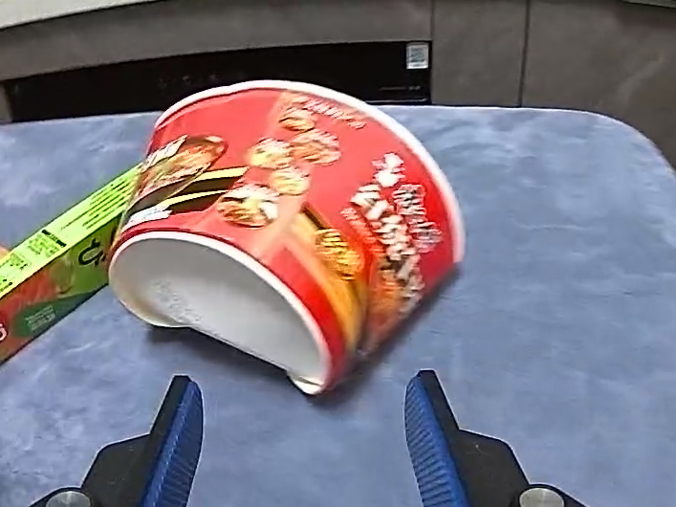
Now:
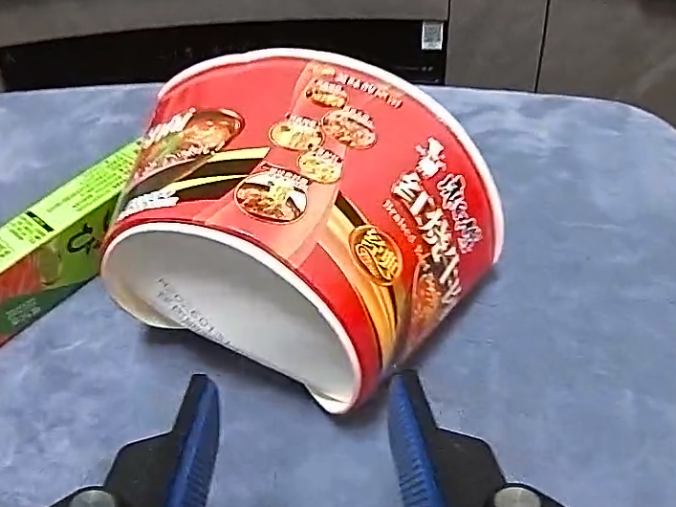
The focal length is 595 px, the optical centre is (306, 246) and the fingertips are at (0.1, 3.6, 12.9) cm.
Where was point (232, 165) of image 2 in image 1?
[215, 183]
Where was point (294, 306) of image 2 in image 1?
[273, 302]
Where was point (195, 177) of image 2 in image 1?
[184, 194]
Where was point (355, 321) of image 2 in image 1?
[321, 312]
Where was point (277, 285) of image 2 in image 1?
[257, 283]
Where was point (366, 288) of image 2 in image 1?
[328, 282]
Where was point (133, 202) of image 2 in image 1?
[133, 217]
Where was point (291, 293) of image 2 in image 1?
[267, 289]
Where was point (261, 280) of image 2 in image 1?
[244, 280]
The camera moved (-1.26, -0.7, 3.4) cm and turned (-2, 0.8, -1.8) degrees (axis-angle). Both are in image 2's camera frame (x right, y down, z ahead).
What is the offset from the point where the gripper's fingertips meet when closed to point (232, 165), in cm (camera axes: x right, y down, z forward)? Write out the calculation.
In image 1: (215, 183)
Lens distortion: small
Corrected for the turn = (215, 183) rotated by (2, -0.8, 1.8) degrees = (208, 159)
Parallax in x = 208 - 232 = -24 px
Pixels from centre = 208 - 306 = -98 px
Depth = (focal length * move right - pixels from centre * move ahead) / parallax = (595 * (-1.26) - (-98) * 3.4) / (-24) = (-749.7 - (-333.2)) / (-24) = -416.5 / (-24) = 17.4 cm
Right of the camera = (x - centre x) * depth / focal length = (232 - 306) * 17.4 / 595 = -2.2 cm
Down from the camera = (y - centre y) * depth / focal length = (165 - 246) * 17.4 / 595 = -2.4 cm
From the fingertips = (right, down, depth) - fingertips = (-2.2, -2.4, 17.4) - (0.1, 3.6, 12.9) = (-2.3, -6.0, 4.5) cm
If I closed now, would that point be between the fingertips? no
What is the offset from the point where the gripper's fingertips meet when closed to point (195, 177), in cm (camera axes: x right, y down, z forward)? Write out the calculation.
In image 1: (184, 194)
Lens distortion: small
Corrected for the turn = (184, 194) rotated by (2, -0.8, 1.8) degrees = (177, 169)
Parallax in x = 177 - 195 = -18 px
Pixels from centre = 177 - 306 = -129 px
Depth = (focal length * move right - pixels from centre * move ahead) / parallax = (595 * (-1.26) - (-129) * 3.4) / (-18) = (-749.7 - (-438.6)) / (-18) = -311.1 / (-18) = 17.3 cm
Right of the camera = (x - centre x) * depth / focal length = (195 - 306) * 17.3 / 595 = -3.2 cm
Down from the camera = (y - centre y) * depth / focal length = (177 - 246) * 17.3 / 595 = -2.0 cm
From the fingertips = (right, down, depth) - fingertips = (-3.2, -2.0, 17.3) - (0.1, 3.6, 12.9) = (-3.3, -5.6, 4.4) cm
If I closed now, would that point be between the fingertips? no
